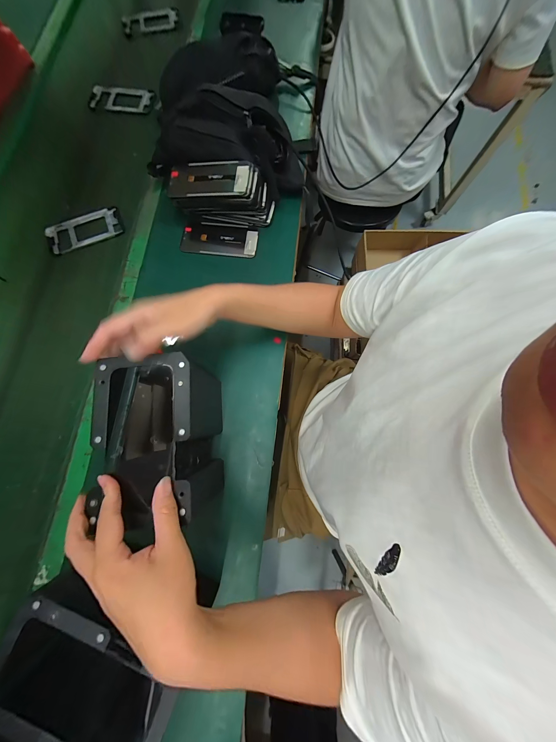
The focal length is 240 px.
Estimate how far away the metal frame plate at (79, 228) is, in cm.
51.4
